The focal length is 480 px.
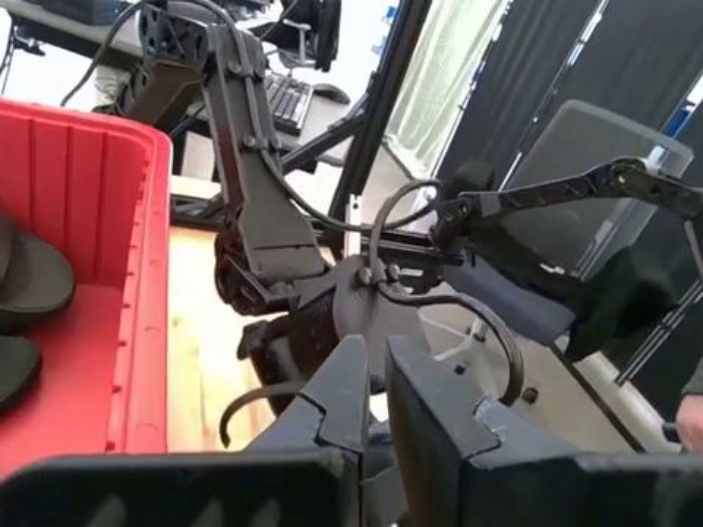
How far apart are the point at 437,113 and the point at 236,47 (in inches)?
147.46

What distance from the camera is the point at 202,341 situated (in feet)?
1.77

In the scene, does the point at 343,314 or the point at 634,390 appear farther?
the point at 634,390

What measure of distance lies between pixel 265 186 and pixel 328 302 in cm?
13.5

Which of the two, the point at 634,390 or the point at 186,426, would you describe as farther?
the point at 634,390

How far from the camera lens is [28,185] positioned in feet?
1.48

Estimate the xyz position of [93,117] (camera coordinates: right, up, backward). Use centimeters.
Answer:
(-24.8, 14.0, -44.4)

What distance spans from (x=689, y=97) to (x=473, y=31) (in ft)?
6.29

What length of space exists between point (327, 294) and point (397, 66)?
1.670 feet

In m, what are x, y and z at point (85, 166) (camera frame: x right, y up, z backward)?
(-0.264, 0.097, -0.459)

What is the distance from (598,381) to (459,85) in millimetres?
2462

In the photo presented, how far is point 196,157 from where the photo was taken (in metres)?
1.04

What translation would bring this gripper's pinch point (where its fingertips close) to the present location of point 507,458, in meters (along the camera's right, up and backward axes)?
(0.013, -0.003, 0.053)

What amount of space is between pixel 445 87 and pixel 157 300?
3937 millimetres

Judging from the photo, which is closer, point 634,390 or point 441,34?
point 634,390

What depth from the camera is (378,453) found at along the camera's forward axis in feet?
0.88

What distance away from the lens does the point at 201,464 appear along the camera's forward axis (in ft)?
0.11

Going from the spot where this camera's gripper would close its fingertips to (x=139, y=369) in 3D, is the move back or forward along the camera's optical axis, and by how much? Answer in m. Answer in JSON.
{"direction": "forward", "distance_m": 0.113}

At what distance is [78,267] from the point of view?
512mm

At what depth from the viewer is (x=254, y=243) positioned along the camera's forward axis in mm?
341

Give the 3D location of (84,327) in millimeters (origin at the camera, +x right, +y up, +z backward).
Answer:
(-277, -66, -477)

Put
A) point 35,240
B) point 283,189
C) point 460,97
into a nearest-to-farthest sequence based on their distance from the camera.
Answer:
point 283,189, point 35,240, point 460,97

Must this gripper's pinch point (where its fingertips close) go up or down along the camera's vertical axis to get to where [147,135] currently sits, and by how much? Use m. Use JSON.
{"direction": "up", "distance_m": 0.145}

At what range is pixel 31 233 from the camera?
0.47 meters

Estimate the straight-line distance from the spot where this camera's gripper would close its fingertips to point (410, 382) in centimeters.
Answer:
2.7

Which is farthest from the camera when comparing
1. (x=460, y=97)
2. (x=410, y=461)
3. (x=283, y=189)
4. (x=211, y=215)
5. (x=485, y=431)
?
(x=460, y=97)

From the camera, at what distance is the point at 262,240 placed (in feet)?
1.14
